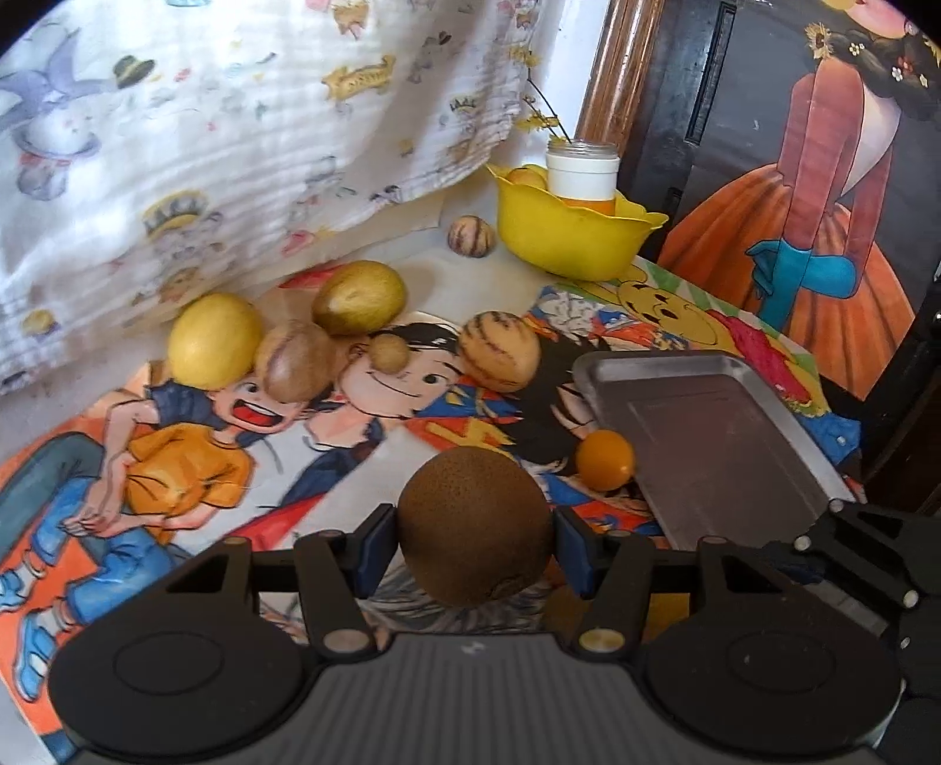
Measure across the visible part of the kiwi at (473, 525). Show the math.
True size ≈ 4.9 cm
Endpoints: (404, 556), (543, 494)
Apparent size = √((543 − 404)² + (556 − 494)²) = 152 px
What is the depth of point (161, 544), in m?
0.15
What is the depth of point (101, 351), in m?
0.18
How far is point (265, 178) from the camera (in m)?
0.18
